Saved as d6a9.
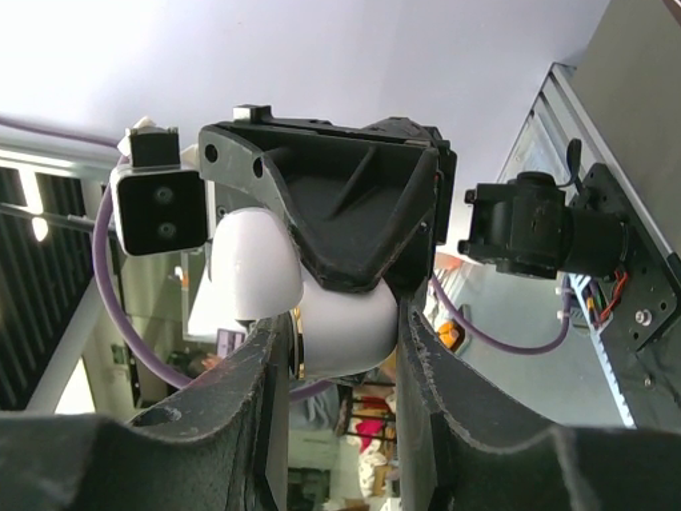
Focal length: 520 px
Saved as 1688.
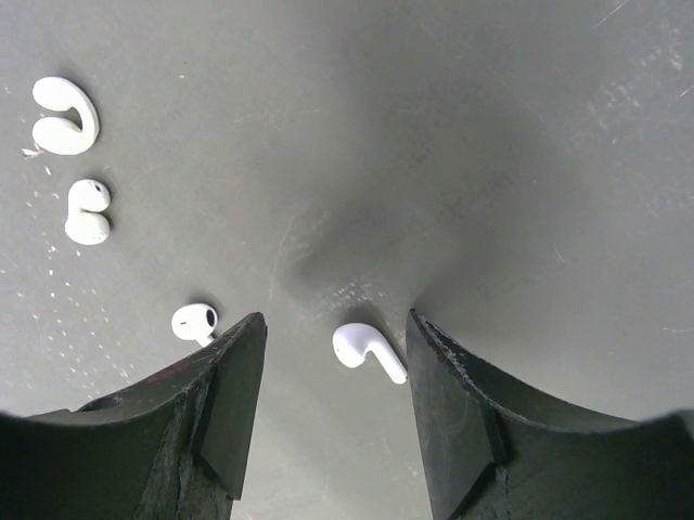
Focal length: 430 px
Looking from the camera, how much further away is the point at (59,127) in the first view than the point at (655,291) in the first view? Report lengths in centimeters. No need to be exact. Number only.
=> 34
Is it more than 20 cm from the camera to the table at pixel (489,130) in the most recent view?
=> no
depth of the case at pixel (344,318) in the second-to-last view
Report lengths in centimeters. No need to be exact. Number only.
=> 13
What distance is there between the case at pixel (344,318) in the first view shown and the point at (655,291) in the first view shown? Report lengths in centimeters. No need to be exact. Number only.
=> 39
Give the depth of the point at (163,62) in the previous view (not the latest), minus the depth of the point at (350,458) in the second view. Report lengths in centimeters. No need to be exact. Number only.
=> 49
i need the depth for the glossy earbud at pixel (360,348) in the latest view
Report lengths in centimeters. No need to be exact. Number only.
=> 15
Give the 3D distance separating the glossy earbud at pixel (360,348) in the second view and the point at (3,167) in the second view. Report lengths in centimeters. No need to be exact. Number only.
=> 19
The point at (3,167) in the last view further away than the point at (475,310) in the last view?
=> yes
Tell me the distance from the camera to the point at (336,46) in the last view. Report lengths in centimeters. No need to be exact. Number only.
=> 12
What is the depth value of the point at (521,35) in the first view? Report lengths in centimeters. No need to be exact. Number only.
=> 64
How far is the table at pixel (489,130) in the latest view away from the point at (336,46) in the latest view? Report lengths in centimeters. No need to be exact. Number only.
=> 5
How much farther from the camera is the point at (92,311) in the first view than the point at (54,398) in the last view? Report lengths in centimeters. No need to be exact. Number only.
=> 382
